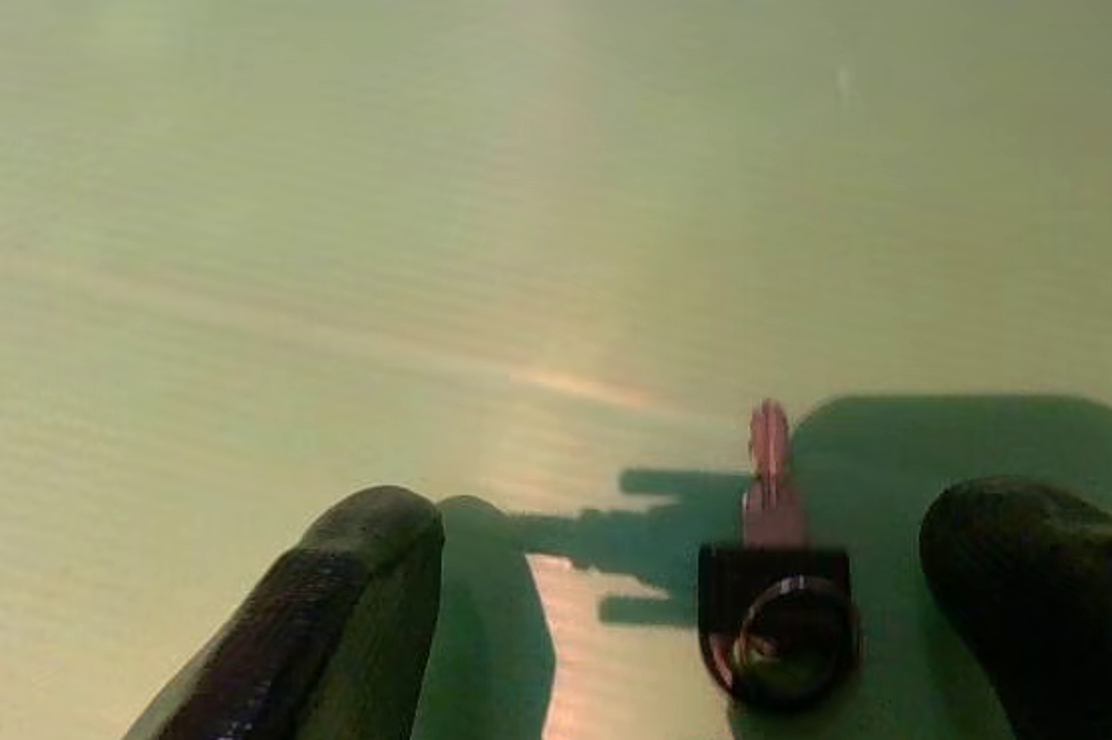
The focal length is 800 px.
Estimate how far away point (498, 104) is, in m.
0.135
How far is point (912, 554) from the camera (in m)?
0.106
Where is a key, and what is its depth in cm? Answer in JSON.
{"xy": [772, 575], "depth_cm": 9.6}
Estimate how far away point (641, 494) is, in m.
0.114
